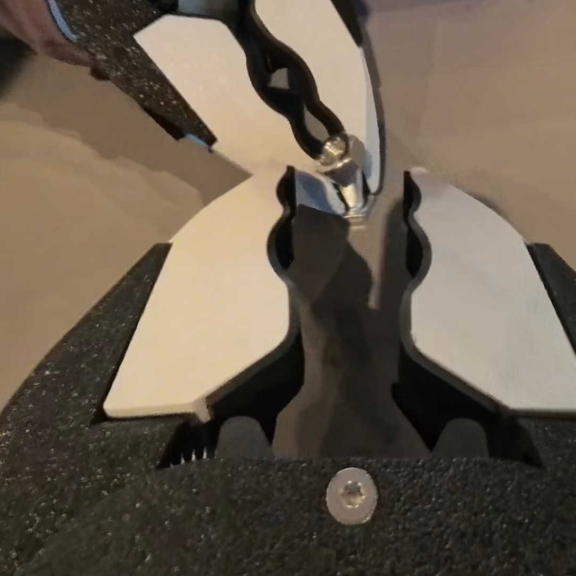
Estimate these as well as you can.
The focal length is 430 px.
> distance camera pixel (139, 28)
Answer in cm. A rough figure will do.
The estimated depth of pixel (139, 28) from the camera is 13 cm.
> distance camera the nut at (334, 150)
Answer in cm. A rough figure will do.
The estimated depth of the nut at (334, 150) from the camera is 14 cm.
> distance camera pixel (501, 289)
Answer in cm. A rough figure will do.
The estimated depth of pixel (501, 289) from the camera is 8 cm.
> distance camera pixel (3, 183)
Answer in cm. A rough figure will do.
The estimated depth of pixel (3, 183) from the camera is 22 cm.
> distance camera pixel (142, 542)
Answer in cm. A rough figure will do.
The estimated depth of pixel (142, 542) from the camera is 5 cm.
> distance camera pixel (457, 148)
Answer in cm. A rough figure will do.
The estimated depth of pixel (457, 148) from the camera is 18 cm.
